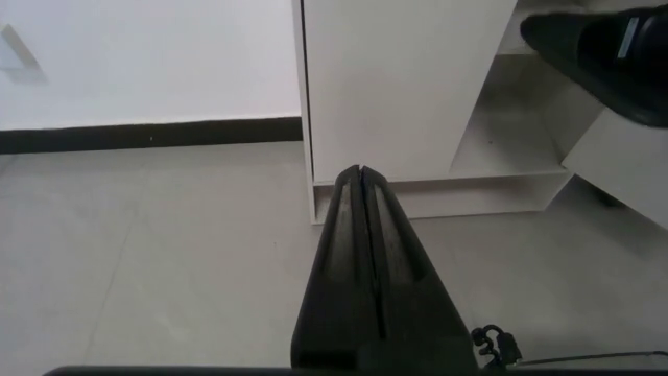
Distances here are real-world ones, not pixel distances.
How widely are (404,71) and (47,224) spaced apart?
675 millimetres

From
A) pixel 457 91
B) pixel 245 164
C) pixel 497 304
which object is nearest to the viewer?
pixel 457 91

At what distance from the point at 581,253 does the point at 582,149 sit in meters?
0.20

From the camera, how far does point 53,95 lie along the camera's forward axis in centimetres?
61.4

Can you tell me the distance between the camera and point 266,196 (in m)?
0.65

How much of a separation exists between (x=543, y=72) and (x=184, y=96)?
664 mm

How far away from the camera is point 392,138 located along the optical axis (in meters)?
0.46

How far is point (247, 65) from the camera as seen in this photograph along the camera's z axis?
60.3 centimetres

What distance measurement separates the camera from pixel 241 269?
561mm

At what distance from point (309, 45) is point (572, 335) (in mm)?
564

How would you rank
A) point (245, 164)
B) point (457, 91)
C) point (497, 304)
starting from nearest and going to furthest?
point (457, 91) → point (497, 304) → point (245, 164)

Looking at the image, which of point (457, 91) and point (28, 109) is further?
point (28, 109)

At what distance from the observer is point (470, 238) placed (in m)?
0.61

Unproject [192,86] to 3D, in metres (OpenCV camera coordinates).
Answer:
(-0.259, -0.198, 0.625)

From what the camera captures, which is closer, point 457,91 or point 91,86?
point 457,91

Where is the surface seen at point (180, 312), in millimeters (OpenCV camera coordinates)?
(-234, 188, 517)

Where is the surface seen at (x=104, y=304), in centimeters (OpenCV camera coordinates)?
(-35.8, 17.8, 52.4)

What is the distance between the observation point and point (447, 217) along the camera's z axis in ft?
2.07

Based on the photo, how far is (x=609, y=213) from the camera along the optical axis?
0.64 meters

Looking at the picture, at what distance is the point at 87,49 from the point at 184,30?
172mm

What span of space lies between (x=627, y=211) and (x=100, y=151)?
1072mm

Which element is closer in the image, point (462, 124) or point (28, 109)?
point (462, 124)

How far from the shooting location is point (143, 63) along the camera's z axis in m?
0.59
